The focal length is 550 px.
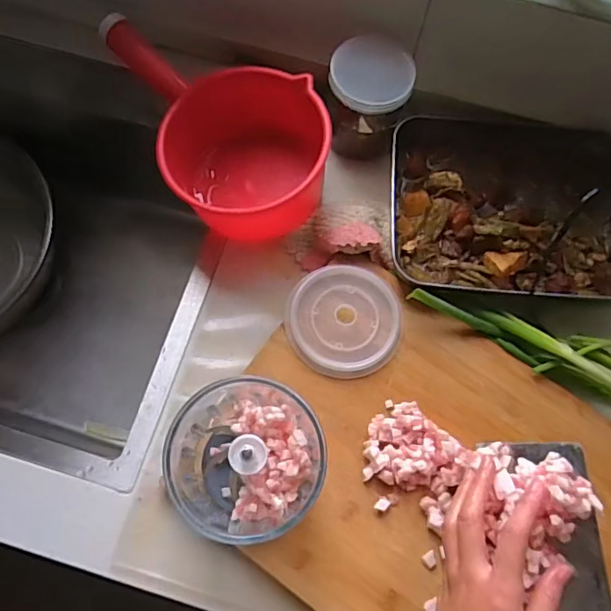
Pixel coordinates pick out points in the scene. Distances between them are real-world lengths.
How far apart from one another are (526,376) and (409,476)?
0.525 feet

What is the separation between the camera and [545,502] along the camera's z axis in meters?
0.402

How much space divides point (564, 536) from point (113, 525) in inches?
15.31

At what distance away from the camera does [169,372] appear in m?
0.547

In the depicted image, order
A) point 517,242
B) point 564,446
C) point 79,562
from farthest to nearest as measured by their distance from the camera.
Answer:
1. point 517,242
2. point 79,562
3. point 564,446

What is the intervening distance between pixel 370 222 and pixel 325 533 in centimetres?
30.3

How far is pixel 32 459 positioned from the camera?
0.535 metres

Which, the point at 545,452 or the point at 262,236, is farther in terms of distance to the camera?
the point at 262,236

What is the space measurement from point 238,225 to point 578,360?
0.365 metres

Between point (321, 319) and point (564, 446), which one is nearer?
point (564, 446)

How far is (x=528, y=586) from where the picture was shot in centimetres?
40.1

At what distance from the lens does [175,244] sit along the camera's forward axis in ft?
3.099

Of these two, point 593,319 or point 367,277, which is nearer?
point 367,277

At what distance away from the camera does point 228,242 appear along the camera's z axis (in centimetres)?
58.9

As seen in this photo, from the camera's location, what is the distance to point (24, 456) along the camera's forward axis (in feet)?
1.748

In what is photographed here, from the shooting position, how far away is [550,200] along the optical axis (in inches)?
24.07

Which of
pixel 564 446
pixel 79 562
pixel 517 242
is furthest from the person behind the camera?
pixel 517 242

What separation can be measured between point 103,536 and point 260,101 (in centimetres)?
47.2

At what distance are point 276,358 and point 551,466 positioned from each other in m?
0.253

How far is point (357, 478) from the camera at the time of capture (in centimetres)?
50.4

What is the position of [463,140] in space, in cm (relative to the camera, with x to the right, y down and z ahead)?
(17.1, -17.9, 59.8)

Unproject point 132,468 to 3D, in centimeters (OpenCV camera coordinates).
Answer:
(-16.4, 15.4, 52.1)

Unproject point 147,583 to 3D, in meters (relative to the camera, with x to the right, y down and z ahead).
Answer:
(-0.141, 0.247, 0.489)
